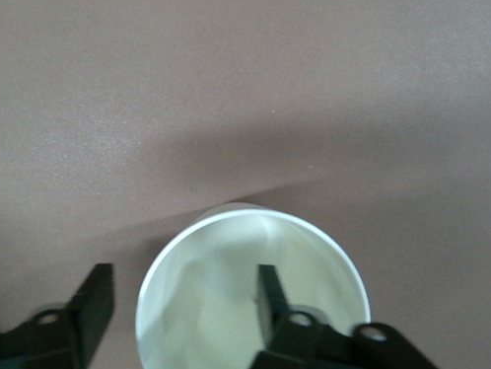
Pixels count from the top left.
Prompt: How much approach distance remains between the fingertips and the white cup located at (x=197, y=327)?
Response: ~20 mm

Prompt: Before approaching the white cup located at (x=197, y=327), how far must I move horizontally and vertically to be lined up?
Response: 5 mm right, 26 mm down

